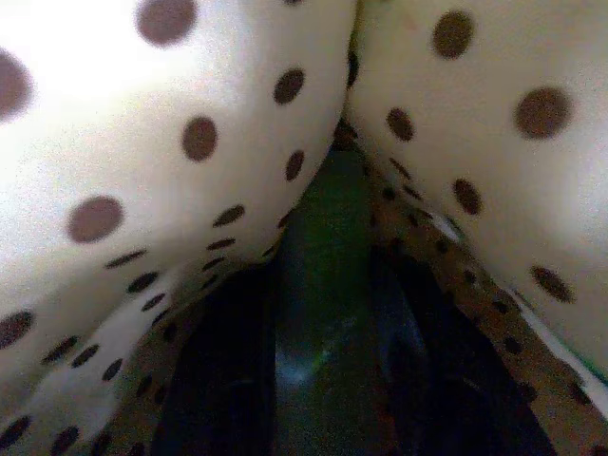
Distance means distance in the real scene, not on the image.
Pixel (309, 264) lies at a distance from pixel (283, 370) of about 0.9 inches.
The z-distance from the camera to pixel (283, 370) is 3.2 inches.
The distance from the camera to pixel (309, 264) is 3.1 inches.
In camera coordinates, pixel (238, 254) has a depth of 2.9 inches.
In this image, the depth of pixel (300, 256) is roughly 3.1 inches.
